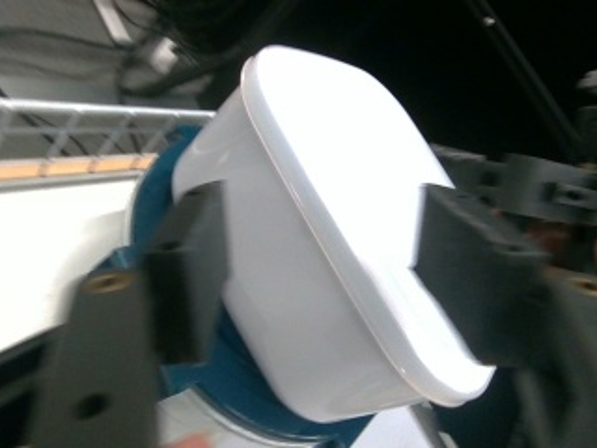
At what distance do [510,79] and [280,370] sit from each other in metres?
1.185

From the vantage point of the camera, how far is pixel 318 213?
0.418 feet

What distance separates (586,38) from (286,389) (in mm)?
1220

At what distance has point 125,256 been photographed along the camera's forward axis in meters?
0.123

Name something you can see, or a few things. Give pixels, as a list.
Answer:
- white container (321, 252)

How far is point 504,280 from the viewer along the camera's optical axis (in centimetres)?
7.4

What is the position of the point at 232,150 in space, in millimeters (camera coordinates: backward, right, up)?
(-140, -23, 25)

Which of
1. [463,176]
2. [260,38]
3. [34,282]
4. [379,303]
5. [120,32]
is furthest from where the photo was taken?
[120,32]

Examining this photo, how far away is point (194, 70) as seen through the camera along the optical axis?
153.3cm

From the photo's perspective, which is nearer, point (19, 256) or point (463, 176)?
point (19, 256)

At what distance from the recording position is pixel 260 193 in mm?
131

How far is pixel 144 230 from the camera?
0.465 ft

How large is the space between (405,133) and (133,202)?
12.8 cm

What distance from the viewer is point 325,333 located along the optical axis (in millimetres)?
133

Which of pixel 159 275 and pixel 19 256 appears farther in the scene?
pixel 19 256

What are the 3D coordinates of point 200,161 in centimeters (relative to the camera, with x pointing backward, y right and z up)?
(-15.2, -3.7, 2.4)

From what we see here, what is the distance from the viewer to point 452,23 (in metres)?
1.117

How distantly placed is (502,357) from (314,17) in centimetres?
141.6
